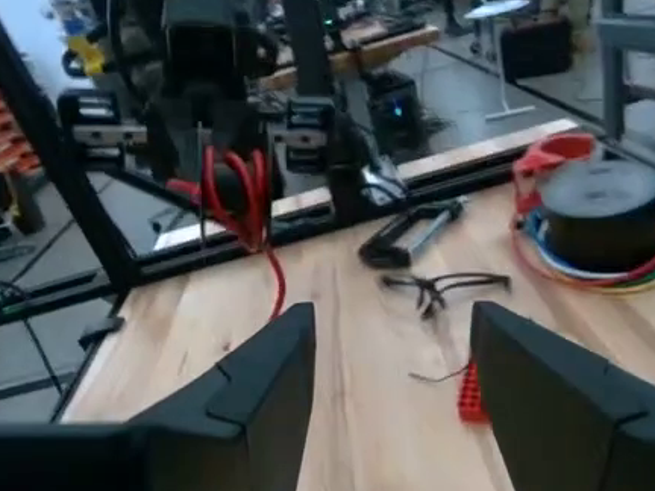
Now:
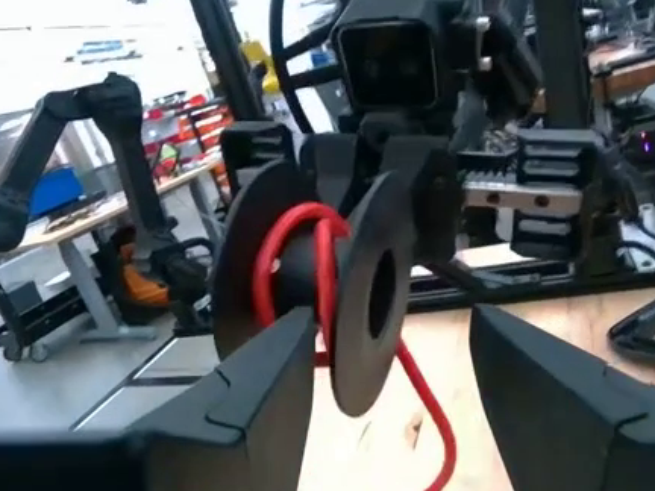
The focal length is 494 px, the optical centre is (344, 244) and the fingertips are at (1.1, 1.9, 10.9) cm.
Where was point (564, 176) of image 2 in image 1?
[314, 125]
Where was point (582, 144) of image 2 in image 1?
[323, 106]
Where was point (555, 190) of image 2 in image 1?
[310, 132]
